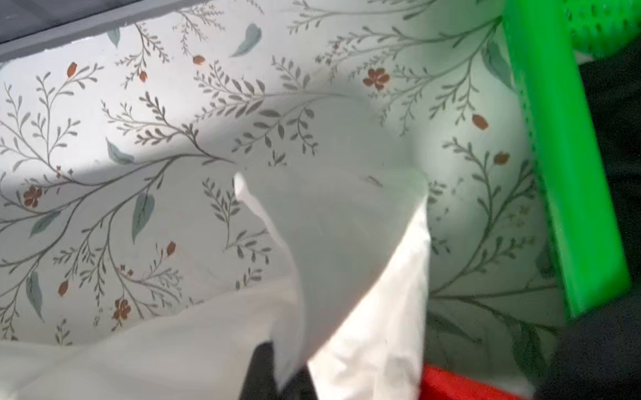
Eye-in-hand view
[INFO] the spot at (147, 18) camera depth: 25.1 cm.
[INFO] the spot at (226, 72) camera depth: 24.4 cm.
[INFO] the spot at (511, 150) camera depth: 22.6 cm.
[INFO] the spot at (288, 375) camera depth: 8.4 cm.
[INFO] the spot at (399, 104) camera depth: 23.3 cm.
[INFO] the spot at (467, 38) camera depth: 23.1 cm.
